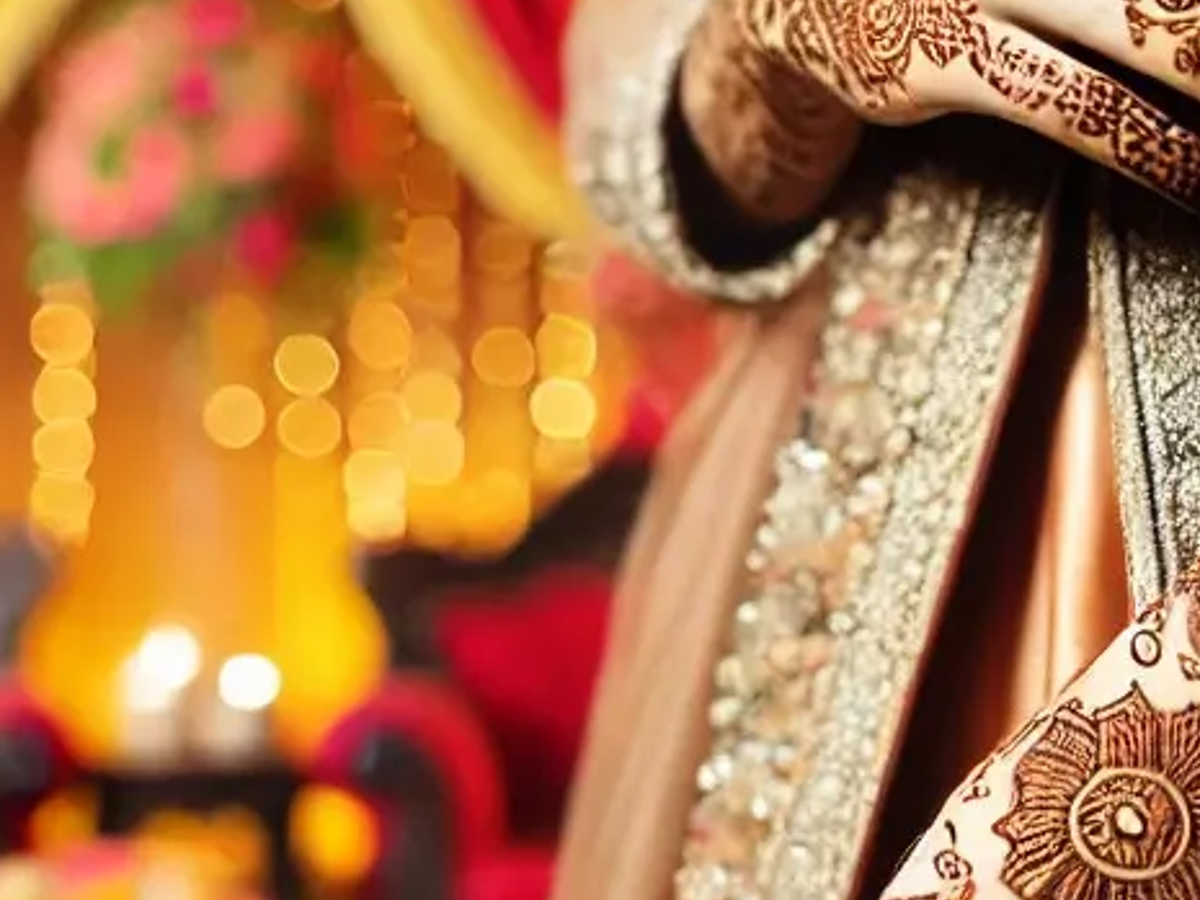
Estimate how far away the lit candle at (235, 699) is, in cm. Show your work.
Opposite edges: (250, 652), (230, 759)
True size ≈ 17.5 cm
Apparent size = √((250 − 230)² + (759 − 652)²) = 109 px
Focal length ≈ 3110 px
Distance from the camera = focal length × true size ÷ apparent size = 3110 × 17.5 ÷ 109 = 499.3 cm
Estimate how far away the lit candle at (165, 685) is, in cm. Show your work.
Opposite edges: (168, 623), (144, 763)
True size ≈ 22.4 cm
Apparent size = √((168 − 144)² + (763 − 623)²) = 142 px
Distance from the camera = focal length × true size ÷ apparent size = 3110 × 22.4 ÷ 142 = 490.6 cm
